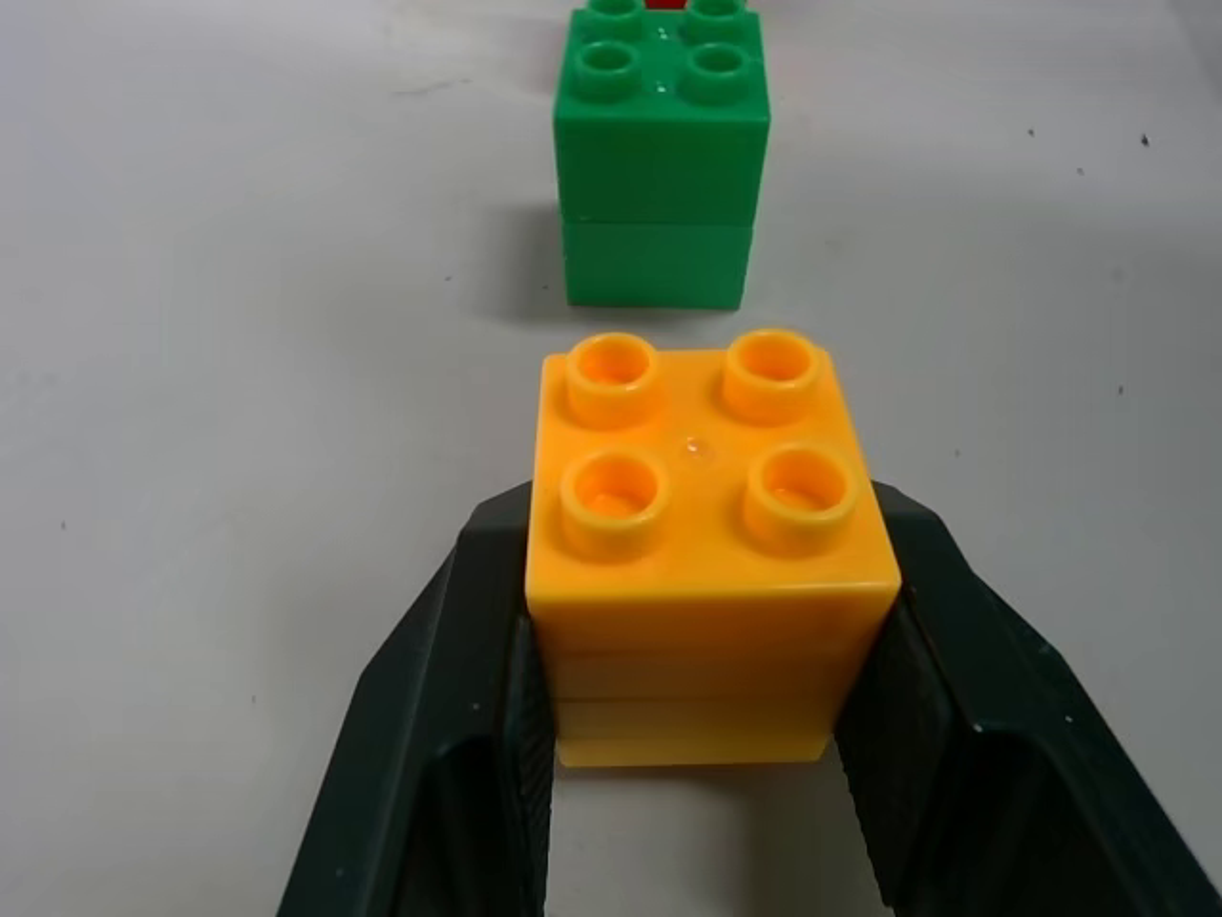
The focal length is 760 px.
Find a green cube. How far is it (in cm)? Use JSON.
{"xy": [663, 153], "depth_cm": 10.9}
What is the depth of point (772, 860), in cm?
7.9
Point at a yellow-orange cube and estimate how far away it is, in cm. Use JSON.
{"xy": [713, 554], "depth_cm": 6.7}
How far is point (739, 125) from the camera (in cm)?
10.5
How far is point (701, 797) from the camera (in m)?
0.083
